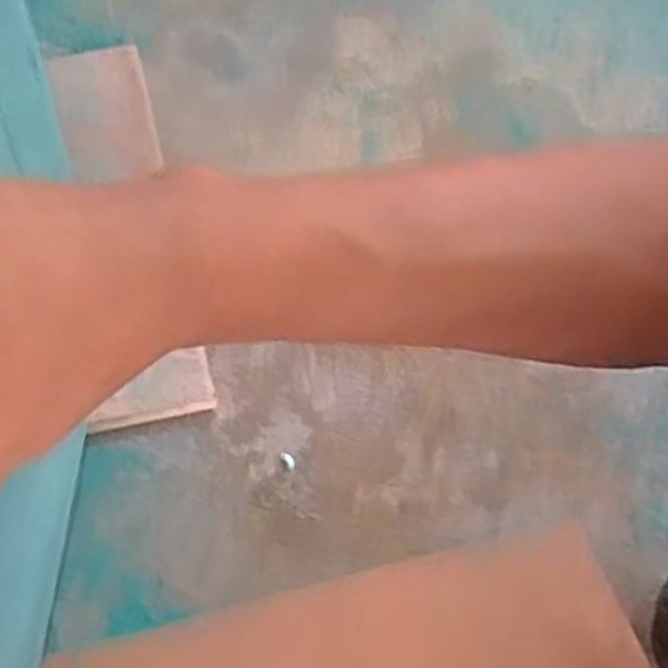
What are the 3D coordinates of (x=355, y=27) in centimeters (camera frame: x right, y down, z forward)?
(2.1, -30.8, 82.7)

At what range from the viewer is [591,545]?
60.9 centimetres

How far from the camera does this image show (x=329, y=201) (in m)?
0.24

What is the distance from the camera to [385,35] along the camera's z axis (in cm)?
82.5

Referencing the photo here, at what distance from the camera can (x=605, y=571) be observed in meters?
0.60

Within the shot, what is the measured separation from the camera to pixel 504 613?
22.29 inches

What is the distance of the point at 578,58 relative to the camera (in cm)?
82.0

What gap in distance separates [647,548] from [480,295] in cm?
41.6

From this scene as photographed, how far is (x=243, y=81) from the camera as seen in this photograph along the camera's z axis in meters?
0.79

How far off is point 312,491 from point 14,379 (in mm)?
440

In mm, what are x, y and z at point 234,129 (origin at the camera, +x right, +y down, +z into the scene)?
(-91, -187, 750)

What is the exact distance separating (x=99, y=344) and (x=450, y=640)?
1.368 feet

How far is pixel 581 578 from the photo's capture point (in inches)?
23.19

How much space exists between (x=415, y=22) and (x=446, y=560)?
511 mm

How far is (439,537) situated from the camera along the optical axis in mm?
602

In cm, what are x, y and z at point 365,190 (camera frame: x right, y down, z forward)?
(0.8, -4.3, 24.9)
